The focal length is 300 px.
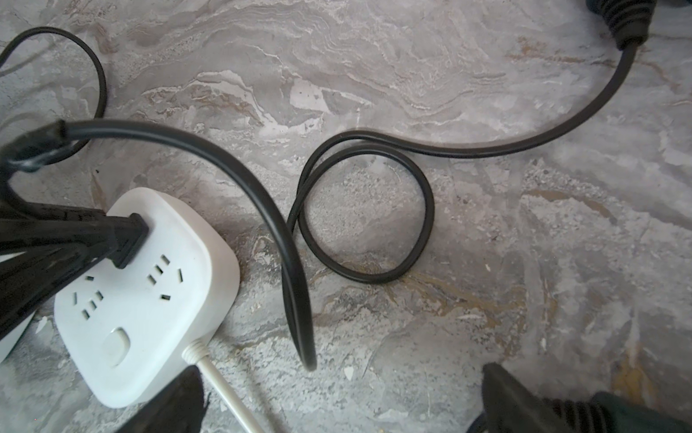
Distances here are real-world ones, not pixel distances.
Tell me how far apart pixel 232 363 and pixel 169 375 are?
3.3 cm

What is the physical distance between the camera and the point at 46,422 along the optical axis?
0.672ft

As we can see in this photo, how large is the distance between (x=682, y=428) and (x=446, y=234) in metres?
0.101

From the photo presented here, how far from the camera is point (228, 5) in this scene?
25.3 cm

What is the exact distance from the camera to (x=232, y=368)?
17.6 cm

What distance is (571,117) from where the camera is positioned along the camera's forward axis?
0.510ft

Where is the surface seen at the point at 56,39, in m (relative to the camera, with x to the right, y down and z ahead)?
(-0.316, -0.180, 0.320)

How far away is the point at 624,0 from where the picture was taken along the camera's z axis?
0.140 m

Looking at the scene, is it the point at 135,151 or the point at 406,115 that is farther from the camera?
the point at 135,151

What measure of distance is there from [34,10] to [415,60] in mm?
469

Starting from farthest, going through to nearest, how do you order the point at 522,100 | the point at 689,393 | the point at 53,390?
the point at 53,390 → the point at 522,100 → the point at 689,393

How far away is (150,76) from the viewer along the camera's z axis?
0.260m

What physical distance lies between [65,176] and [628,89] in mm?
408

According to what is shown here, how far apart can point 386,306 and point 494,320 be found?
52 millimetres

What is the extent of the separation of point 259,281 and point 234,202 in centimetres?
5.5

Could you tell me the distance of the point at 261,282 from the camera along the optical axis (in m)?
0.184

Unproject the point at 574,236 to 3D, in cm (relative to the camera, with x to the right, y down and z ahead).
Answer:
(10.9, 0.9, 14.3)

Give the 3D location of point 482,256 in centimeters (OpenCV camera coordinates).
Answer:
(6.9, 1.9, 15.2)

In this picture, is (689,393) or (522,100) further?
(522,100)

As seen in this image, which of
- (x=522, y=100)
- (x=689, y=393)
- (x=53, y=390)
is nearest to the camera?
(x=689, y=393)

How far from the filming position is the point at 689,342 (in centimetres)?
12.4

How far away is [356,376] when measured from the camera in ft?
0.512
